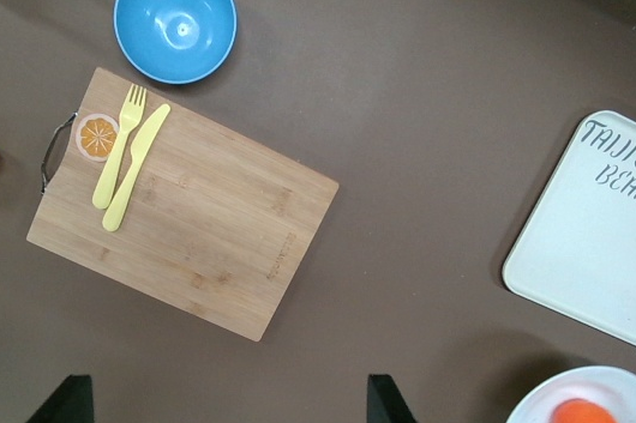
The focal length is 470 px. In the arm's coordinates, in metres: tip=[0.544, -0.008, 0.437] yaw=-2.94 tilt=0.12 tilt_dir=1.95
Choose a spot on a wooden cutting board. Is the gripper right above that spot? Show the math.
Wooden cutting board: at (213, 239)
Going straight down, the gripper lands at: (244, 187)
Offset right in the image ≈ -0.042 m
Offset up in the image ≈ -0.065 m
Image right, in the arm's axes = (cos(yaw), sin(yaw)) = (cos(-2.94), sin(-2.94)) = (-0.980, -0.200)
Image up, in the arm's axes = (-sin(yaw), cos(yaw)) = (0.200, -0.980)
Move = offset right × image right + offset up × image up = -0.042 × (-0.980, -0.200) + (-0.065) × (0.200, -0.980) = (0.028, 0.072) m
Target = tip + move = (0.544, -0.008) + (0.028, 0.072) = (0.572, 0.064) m
Distance to move = √(0.028² + 0.072²) = 0.077 m
Lined up (within 0.02 m)? 0.077 ≥ 0.02, so no
